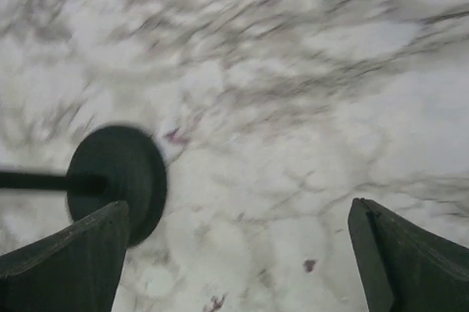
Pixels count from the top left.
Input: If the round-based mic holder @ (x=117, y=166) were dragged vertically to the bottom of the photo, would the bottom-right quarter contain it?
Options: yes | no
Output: no
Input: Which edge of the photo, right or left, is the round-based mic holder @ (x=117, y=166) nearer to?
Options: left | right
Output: left
